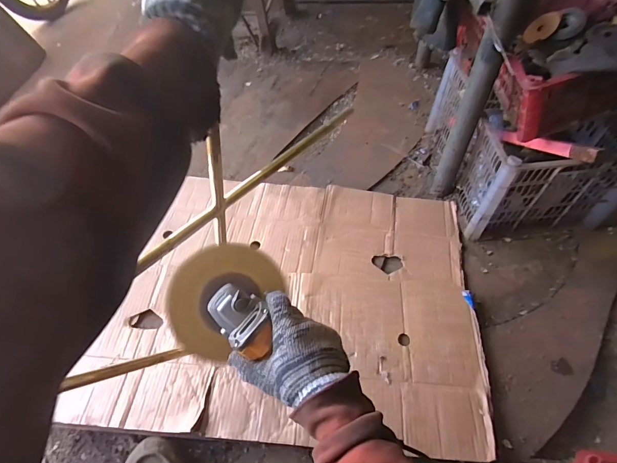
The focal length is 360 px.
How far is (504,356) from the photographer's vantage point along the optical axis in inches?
27.73

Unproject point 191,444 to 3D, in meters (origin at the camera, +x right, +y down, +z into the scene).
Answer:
(-0.210, 0.383, 0.657)

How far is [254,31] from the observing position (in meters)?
1.30

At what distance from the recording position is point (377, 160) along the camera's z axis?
3.275 ft

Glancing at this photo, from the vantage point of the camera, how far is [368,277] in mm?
808

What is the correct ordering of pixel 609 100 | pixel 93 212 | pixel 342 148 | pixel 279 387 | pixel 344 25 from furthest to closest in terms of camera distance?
pixel 344 25 → pixel 342 148 → pixel 609 100 → pixel 279 387 → pixel 93 212

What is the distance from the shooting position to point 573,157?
0.65m

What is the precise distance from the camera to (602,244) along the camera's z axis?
0.82 metres

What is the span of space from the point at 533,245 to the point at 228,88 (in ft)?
3.41

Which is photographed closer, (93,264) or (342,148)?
(93,264)

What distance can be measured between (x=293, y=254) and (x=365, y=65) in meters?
0.76

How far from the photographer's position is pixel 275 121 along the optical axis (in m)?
1.08

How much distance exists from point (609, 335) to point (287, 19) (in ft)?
4.57

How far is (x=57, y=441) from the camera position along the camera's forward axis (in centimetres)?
66.8

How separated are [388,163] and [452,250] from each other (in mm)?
296

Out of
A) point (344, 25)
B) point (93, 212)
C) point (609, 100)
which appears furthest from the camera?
point (344, 25)

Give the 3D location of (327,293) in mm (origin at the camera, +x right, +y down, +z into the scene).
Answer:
(42, 133, 780)

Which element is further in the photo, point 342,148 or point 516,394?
point 342,148

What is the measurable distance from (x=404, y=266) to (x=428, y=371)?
229mm

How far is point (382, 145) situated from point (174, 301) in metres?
0.74

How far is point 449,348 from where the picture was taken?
2.317ft

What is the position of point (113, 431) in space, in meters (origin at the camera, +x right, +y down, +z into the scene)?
(-0.343, 0.351, 0.643)

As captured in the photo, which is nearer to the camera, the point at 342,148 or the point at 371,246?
the point at 371,246
